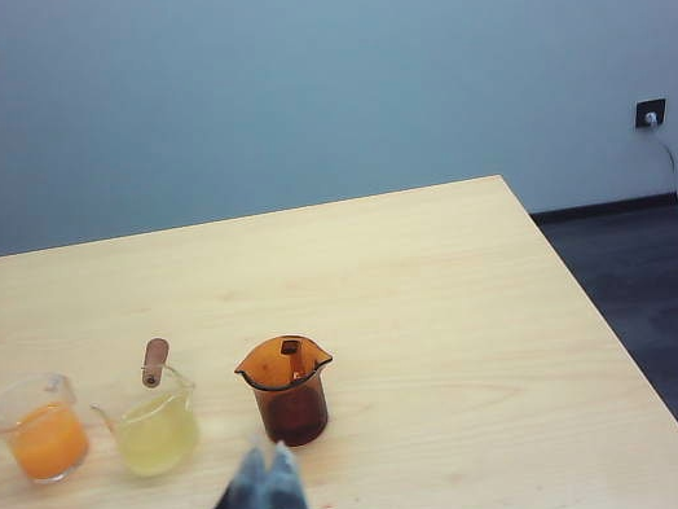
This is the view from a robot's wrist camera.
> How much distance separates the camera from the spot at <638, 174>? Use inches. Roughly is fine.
around 81in
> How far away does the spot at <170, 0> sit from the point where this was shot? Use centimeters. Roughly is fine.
around 161cm
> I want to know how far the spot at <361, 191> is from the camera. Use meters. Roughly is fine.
around 1.99m
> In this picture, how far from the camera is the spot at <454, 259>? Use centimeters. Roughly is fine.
around 63cm
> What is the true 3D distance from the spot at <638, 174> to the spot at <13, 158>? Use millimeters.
around 2070mm
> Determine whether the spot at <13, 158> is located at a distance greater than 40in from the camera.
yes
